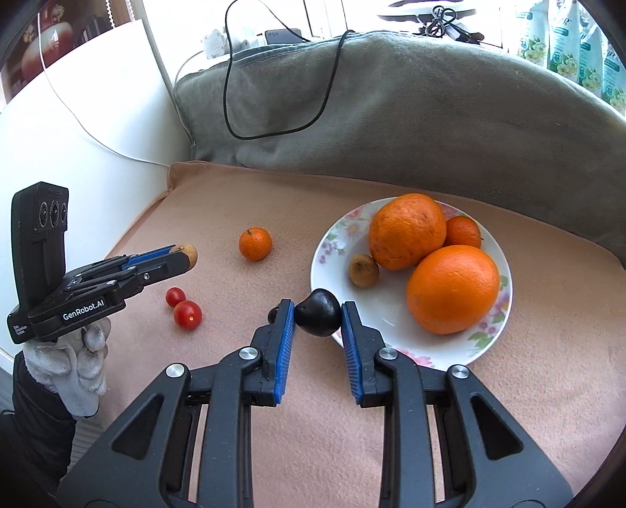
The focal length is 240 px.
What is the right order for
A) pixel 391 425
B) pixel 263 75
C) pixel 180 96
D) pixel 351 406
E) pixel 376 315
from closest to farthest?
pixel 391 425 → pixel 351 406 → pixel 376 315 → pixel 263 75 → pixel 180 96

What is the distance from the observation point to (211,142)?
395 millimetres

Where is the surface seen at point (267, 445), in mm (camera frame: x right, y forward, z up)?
(-37, 135, -153)

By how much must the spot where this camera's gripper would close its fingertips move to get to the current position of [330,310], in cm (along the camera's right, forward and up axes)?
(0.6, -1.5, 0.5)

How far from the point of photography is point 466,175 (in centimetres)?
21.6

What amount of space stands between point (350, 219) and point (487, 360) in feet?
0.61

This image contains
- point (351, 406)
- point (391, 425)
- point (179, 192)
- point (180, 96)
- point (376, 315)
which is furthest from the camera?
point (179, 192)

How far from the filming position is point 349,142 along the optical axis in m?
0.24

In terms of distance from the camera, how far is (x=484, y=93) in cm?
14.2

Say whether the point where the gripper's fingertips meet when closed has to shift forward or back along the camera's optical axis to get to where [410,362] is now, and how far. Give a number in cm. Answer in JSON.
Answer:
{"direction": "back", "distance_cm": 5.7}

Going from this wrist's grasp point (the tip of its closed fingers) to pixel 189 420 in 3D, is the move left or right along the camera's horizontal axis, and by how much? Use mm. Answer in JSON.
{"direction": "left", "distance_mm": 41}

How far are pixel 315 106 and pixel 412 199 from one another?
0.16 m

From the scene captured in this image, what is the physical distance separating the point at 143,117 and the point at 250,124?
239 millimetres

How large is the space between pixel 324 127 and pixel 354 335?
23.9 cm

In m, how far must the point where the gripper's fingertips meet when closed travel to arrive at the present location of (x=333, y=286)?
0.07

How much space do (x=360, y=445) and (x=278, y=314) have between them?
0.409ft

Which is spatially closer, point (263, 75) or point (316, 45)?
point (316, 45)

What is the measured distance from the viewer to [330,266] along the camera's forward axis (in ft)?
0.70

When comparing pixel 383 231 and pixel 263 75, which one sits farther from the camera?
pixel 263 75

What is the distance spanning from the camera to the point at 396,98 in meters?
0.19

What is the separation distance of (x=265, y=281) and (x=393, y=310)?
13.0 centimetres

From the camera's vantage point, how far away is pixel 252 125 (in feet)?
1.00

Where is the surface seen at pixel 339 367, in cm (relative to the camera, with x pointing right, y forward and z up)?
(1.9, 17.5, -9.6)

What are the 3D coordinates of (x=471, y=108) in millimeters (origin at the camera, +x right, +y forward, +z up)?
(143, 159, 127)

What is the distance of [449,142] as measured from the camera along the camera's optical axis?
0.20 metres

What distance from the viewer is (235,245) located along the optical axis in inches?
11.36

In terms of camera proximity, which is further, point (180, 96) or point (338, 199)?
point (180, 96)
